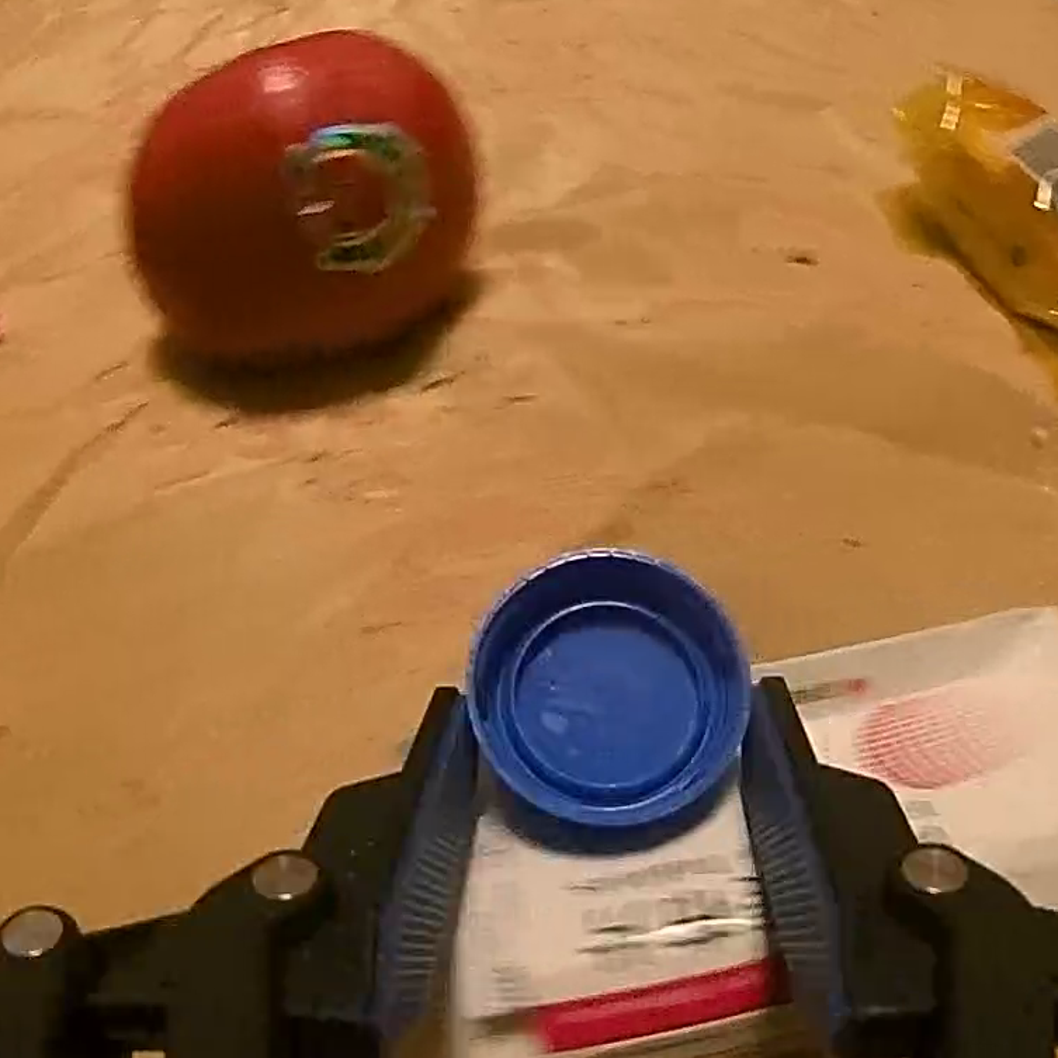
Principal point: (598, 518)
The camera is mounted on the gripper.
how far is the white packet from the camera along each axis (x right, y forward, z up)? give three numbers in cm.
6.4, 12.3, -4.0

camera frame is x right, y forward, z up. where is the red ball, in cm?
-5.6, 14.1, 5.5

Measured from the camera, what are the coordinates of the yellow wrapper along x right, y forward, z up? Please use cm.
11.4, 19.4, 7.6

